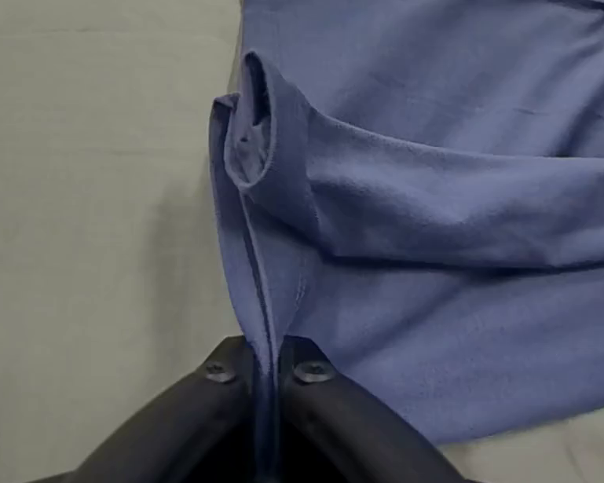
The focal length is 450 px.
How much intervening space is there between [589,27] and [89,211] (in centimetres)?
32.0

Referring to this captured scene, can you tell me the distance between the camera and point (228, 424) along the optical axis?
0.275ft

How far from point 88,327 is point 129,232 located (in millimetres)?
43

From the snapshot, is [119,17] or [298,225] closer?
[298,225]

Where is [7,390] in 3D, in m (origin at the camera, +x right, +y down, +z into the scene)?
(-0.111, 0.064, 0.145)

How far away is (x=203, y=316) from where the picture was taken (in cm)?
16.5

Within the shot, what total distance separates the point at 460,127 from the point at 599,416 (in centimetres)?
14.4

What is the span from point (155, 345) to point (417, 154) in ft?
0.411

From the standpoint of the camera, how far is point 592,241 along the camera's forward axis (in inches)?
6.77

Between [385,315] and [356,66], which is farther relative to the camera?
[356,66]

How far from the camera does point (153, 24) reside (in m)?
0.222

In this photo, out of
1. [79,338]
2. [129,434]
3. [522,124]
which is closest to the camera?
[129,434]

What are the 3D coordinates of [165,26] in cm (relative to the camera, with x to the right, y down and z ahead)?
(-7.7, -11.9, 22.1)

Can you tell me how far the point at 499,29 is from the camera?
0.226 meters

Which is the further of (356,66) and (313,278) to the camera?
(356,66)

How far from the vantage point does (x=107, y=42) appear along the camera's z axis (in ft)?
0.704

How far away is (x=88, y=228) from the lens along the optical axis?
173 millimetres

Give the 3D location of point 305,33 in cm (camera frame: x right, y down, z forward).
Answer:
(0.3, -10.7, 21.4)

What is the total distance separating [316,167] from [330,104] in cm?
4.3

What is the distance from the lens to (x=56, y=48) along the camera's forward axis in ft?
0.693

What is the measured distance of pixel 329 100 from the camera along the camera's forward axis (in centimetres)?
19.2

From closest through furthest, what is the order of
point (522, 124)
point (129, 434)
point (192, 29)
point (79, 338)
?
point (129, 434) < point (79, 338) < point (522, 124) < point (192, 29)

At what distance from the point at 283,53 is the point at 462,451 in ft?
0.634
